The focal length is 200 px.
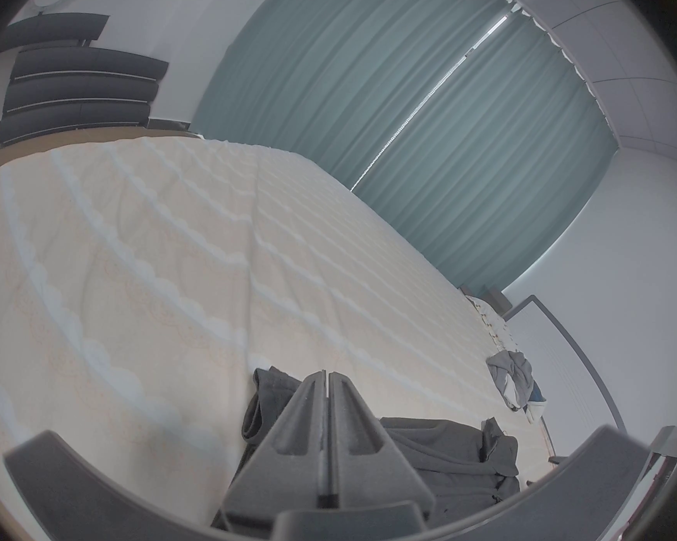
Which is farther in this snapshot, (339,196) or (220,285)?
(339,196)

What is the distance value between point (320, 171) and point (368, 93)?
0.865 m

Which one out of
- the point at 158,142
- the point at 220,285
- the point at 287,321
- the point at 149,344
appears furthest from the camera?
the point at 158,142

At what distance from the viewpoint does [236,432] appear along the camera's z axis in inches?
3.87

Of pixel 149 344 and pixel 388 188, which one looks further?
pixel 388 188

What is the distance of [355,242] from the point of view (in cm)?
51.9

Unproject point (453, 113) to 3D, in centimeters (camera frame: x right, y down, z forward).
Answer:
(86.4, -115.3, 113.5)

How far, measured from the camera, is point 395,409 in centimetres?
20.6

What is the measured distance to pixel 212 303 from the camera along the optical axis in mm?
155

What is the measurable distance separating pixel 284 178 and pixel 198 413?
22.17 inches

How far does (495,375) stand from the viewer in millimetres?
557

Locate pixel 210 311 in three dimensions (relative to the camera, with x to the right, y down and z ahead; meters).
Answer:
(-0.107, 0.034, 0.148)

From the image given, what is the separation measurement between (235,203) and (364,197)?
1.420 m

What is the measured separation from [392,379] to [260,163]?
0.585m

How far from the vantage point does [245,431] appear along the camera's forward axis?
0.100 metres

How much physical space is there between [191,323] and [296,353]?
97mm

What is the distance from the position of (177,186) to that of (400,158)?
1.547 metres

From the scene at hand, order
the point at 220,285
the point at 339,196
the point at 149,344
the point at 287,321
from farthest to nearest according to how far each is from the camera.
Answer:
the point at 339,196 > the point at 287,321 > the point at 220,285 > the point at 149,344

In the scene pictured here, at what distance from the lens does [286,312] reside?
0.207 metres

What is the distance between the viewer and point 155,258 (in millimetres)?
140

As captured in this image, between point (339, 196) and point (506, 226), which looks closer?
point (339, 196)

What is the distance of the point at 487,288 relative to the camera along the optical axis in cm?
172.3

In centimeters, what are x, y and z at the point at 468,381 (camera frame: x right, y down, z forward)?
(32.3, 26.9, 40.4)
